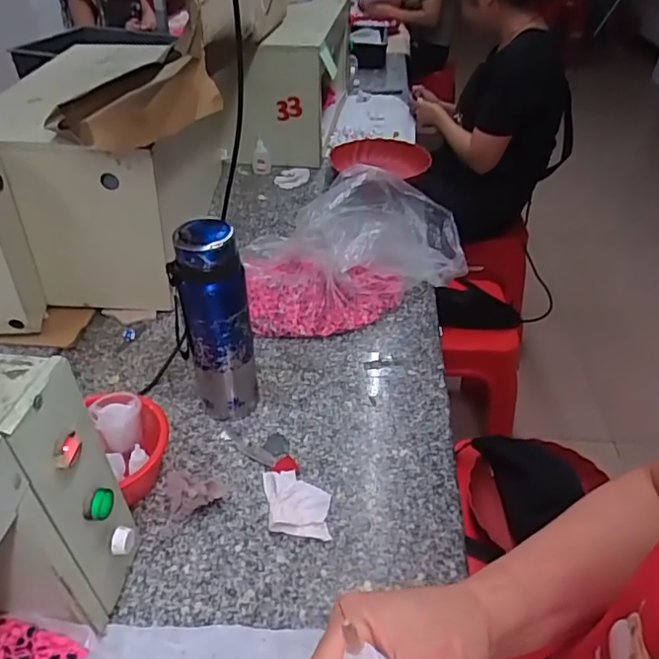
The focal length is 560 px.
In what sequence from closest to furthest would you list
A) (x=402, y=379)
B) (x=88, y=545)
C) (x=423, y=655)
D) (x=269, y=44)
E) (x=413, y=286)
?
(x=423, y=655), (x=88, y=545), (x=402, y=379), (x=413, y=286), (x=269, y=44)

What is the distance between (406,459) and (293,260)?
449mm

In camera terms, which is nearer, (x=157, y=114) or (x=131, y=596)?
(x=131, y=596)

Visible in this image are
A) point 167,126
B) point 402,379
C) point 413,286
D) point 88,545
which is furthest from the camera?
point 413,286

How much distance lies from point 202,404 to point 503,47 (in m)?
1.18

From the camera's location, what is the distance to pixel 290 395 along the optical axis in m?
0.80

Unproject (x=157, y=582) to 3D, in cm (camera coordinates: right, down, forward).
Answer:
(-18.3, 26.9, 59.1)

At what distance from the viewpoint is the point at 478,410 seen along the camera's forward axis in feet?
5.64

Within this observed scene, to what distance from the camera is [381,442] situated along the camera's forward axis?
73.7 centimetres

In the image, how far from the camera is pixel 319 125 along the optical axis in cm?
143.4

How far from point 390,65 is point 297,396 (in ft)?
5.62

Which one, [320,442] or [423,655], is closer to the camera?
[423,655]

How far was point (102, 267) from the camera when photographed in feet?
2.98

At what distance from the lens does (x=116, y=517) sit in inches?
21.59

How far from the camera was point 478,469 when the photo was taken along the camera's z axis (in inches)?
37.49

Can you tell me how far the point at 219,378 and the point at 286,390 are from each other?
110 mm

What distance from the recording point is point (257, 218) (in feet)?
4.00

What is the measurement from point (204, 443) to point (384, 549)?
0.891ft

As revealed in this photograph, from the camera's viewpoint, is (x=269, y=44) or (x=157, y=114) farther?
(x=269, y=44)

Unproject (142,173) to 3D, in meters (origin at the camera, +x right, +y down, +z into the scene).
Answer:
(-0.267, -0.223, 0.793)

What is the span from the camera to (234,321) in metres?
0.66

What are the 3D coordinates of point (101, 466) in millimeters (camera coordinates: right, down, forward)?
(-213, 128, 519)

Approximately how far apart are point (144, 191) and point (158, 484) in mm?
422
